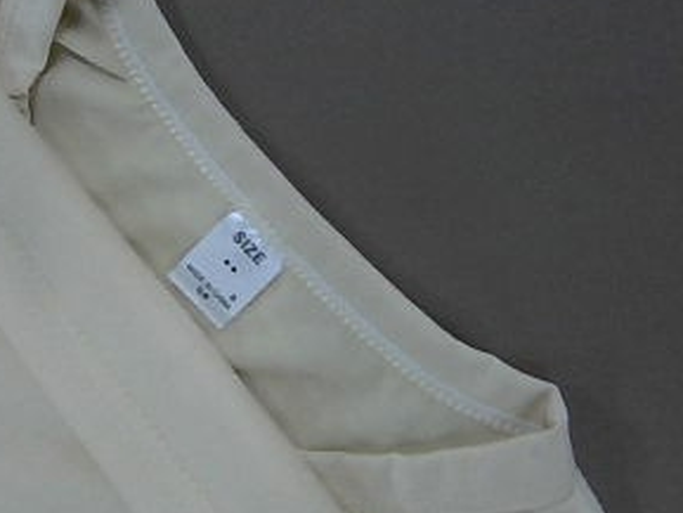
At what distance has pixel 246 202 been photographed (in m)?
0.284

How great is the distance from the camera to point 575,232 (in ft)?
0.903

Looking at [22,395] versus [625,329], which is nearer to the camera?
[625,329]

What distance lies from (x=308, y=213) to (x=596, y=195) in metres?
0.072

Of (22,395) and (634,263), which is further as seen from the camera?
(22,395)

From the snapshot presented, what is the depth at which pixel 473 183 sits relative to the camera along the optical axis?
277 mm

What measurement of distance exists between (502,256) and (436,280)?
1.8 centimetres

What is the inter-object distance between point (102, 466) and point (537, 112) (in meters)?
0.148

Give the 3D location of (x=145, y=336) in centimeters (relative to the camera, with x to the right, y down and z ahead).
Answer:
(-5.2, 2.1, 28.9)

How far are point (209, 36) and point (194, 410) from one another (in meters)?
0.098

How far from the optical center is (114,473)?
297 millimetres

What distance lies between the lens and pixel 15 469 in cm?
30.3

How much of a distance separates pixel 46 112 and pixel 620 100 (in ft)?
0.488

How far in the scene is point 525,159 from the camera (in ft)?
0.900

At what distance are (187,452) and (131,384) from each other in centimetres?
2.3

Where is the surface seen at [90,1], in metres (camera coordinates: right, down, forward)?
(-0.066, -0.067, 0.281)

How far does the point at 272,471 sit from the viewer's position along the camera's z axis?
28.7 cm

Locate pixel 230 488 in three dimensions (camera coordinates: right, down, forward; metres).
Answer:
(-0.029, 0.060, 0.291)

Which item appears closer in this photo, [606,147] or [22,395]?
[606,147]

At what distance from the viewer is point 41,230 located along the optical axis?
0.289 m

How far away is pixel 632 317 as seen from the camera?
276mm
